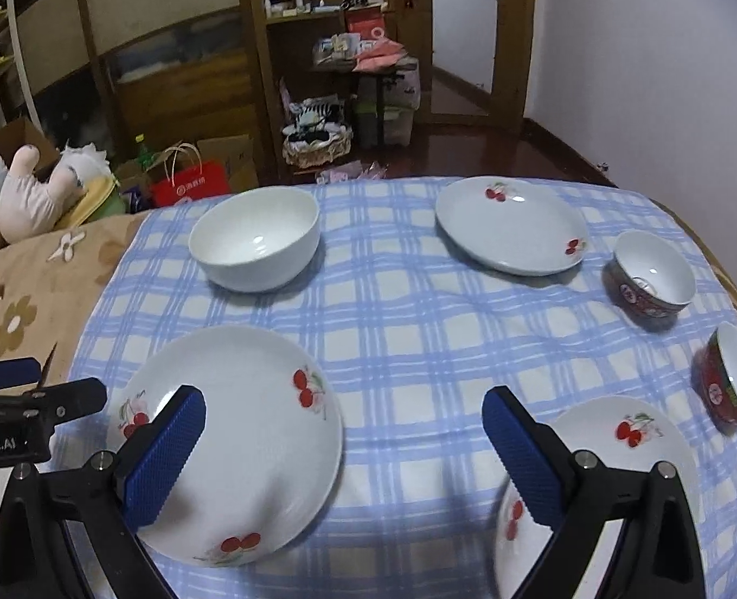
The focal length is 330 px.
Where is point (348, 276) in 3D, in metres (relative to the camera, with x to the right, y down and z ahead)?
(-0.019, -0.022, 0.320)

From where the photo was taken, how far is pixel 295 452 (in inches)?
8.27

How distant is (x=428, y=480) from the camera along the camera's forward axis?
7.74 inches

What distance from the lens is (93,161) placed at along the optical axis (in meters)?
0.657

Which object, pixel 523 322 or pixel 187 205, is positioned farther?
pixel 187 205

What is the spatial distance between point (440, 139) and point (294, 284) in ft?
5.526

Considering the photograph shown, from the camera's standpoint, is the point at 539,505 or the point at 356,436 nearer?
the point at 539,505

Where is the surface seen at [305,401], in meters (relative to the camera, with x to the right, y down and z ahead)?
(-0.044, 0.073, 0.230)

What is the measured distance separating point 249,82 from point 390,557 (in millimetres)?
1408

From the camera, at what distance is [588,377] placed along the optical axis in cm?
22.9

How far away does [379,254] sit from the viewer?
330mm

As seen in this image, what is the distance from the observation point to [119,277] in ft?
1.069

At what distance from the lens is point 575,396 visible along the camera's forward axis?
22.2cm

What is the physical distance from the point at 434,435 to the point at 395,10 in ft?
6.244

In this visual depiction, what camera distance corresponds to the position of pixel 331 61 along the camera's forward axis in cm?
101.8

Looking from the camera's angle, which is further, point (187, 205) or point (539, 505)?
point (187, 205)

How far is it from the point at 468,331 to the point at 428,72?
73.39 inches

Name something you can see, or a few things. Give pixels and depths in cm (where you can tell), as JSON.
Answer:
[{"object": "plain white bowl", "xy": [256, 237], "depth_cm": 35.4}, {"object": "round table", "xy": [705, 317]}]
